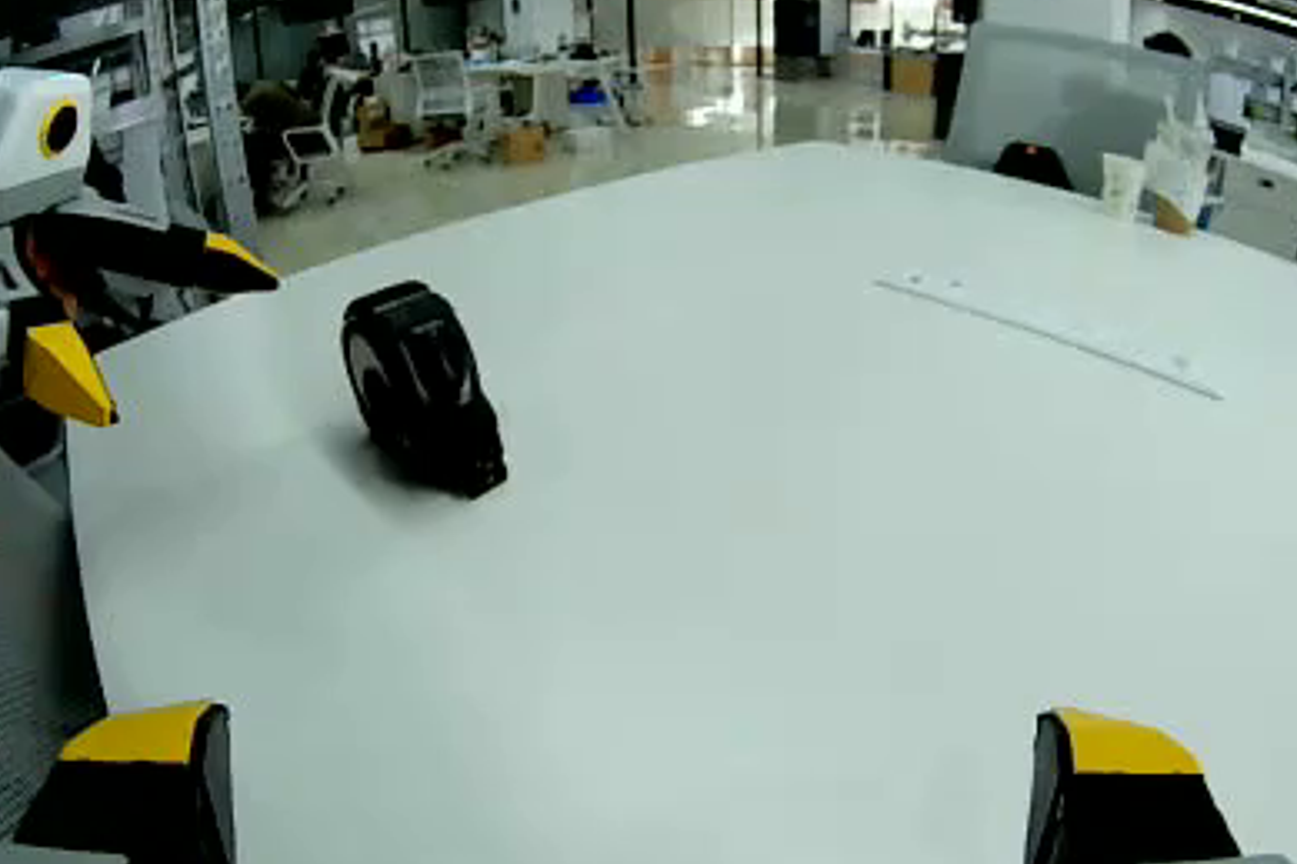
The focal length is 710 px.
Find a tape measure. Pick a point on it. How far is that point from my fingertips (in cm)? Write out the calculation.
Where the fingertips would meet: pixel (654, 692), depth: about 12.5 cm
Tape measure: pixel (425, 388), depth: about 31.2 cm
Ahead = object depth - fingertip depth = 31.2 - 12.5 = 18.7 cm
Right of the fingertips: about -9.9 cm
Down from the fingertips: about -5.3 cm
Distance = sqrt(ahead^2 + right^2 + down^2) = sqrt(18.7^2 + (-9.9)^2 + (-5.3)^2) = 21.8 cm
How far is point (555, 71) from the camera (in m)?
4.457
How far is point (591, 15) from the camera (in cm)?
505.1
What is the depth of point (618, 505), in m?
0.313
